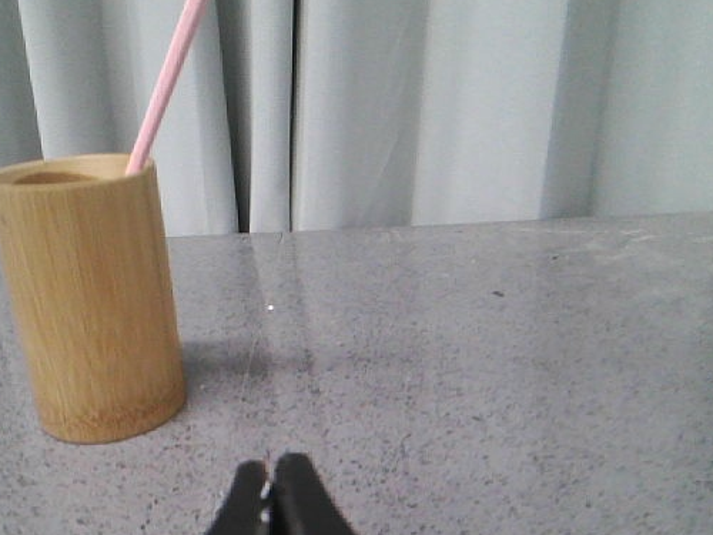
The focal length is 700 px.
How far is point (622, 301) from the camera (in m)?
0.474
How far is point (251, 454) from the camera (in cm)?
33.4
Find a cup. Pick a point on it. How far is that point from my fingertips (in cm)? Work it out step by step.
Where the fingertips would meet: at (287, 511), depth ≈ 11.7 cm
Cup: at (79, 224), depth ≈ 30.5 cm
Forward = object depth − fingertip depth = 30.5 − 11.7 = 18.8 cm
Right of the fingertips ≈ -8.5 cm
Down from the fingertips ≈ -7.3 cm
Distance = √(forward² + right² + down²) = √(18.8² + (-8.5)² + (-7.3)²) = 21.9 cm
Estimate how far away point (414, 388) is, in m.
0.383
